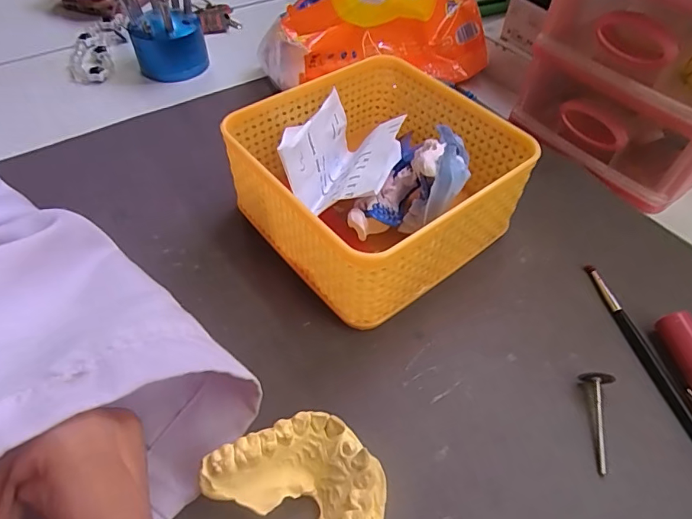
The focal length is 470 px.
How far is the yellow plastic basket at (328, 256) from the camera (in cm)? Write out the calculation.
Edges: (315, 293), (529, 134)
Physical size ≈ 15.6 cm
Size in pixels = √((529 - 315)² + (293 - 134)²) = 267 px
Distance = focal length × physical size / size in pixels = 470 × 15.6 / 267 = 27.5 cm
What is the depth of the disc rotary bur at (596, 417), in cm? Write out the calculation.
Edges: (584, 372), (606, 474)
Physical size ≈ 4.8 cm
Size in pixels = √((606 - 584)² + (474 - 372)²) = 104 px
Distance = focal length × physical size / size in pixels = 470 × 4.8 / 104 = 21.7 cm
